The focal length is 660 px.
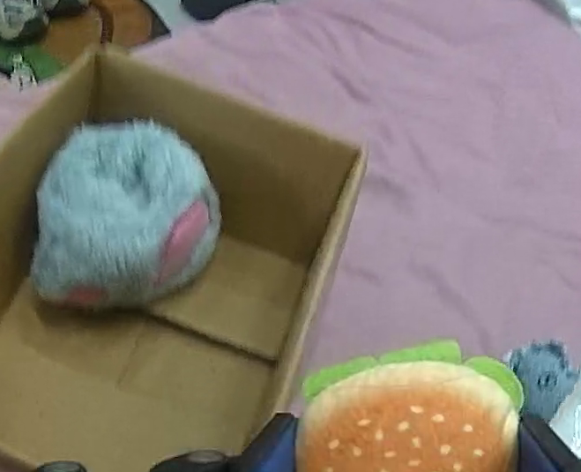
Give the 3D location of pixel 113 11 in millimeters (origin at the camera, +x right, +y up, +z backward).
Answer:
(-371, 452, -1249)

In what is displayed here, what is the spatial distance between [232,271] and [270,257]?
0.081ft

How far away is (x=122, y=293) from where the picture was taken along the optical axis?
0.303m

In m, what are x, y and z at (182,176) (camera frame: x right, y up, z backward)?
(-0.051, 0.028, -0.306)

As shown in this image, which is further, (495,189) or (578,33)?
(578,33)

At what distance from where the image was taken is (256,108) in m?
0.319

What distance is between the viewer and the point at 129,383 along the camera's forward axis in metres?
0.313

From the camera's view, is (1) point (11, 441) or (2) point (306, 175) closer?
(1) point (11, 441)

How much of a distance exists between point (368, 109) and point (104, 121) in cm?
21.3

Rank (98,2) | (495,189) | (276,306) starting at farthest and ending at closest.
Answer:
(98,2)
(495,189)
(276,306)

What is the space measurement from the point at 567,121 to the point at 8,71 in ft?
3.060

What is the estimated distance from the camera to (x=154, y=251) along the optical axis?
0.291m

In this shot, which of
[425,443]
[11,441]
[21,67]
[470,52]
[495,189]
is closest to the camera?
[425,443]

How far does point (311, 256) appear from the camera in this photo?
37.0 centimetres

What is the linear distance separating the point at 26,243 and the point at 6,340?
0.051 m

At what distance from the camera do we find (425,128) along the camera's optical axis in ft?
1.614

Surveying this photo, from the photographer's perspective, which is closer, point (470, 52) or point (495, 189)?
point (495, 189)

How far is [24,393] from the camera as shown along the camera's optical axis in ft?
0.955

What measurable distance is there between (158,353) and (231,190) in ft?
0.309

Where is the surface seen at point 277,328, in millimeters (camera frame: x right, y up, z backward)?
(-7, -48, -345)

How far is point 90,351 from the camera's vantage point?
0.319 metres

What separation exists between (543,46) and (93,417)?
55.8 cm

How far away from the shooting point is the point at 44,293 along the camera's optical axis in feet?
0.987
